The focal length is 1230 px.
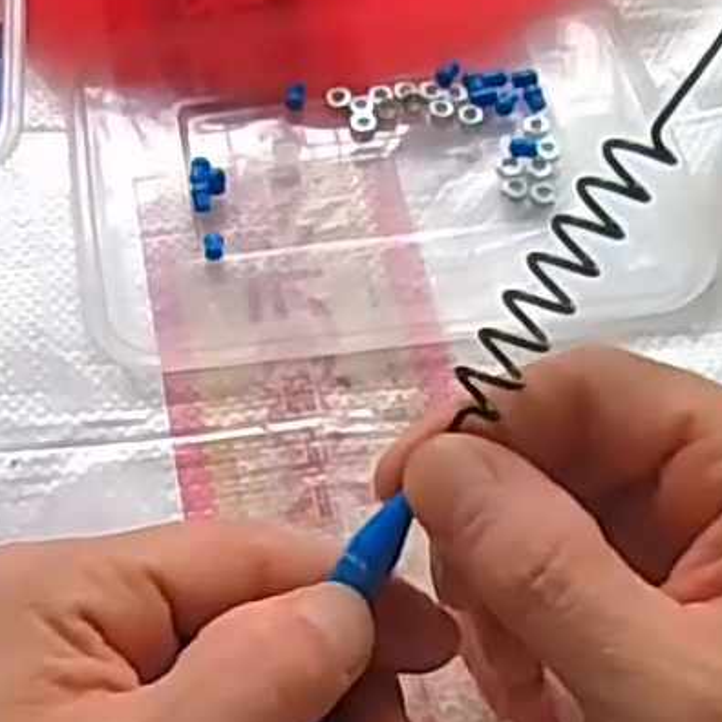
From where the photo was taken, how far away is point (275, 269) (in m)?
0.332

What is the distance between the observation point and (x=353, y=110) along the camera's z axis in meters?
0.352

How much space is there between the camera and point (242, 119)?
1.154ft

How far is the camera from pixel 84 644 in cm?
20.5

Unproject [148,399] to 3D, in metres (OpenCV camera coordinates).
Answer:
(-0.054, 0.010, 0.309)

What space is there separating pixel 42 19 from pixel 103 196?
73 millimetres

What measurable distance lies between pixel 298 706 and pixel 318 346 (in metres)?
0.137

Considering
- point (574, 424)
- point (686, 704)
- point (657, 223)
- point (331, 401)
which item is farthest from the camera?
point (657, 223)

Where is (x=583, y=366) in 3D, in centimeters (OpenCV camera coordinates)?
(4.0, 0.1, 22.8)

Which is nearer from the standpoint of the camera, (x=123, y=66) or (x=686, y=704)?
(x=686, y=704)

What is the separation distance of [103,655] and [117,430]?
4.12 inches

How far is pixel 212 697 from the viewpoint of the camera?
189mm

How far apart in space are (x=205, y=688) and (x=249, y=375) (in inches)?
5.26

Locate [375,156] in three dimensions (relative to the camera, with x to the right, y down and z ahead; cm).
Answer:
(0.4, -5.9, 35.0)

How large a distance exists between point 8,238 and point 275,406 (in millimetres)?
89

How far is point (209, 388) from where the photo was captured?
1.025 ft

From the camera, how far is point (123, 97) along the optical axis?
1.167 ft

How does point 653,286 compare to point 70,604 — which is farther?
point 653,286

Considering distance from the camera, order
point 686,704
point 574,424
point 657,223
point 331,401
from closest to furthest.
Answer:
1. point 686,704
2. point 574,424
3. point 331,401
4. point 657,223

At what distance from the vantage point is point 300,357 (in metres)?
0.319

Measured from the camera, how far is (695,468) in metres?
0.218

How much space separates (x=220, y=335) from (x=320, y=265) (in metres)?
0.035

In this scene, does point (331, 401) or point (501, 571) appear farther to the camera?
point (331, 401)
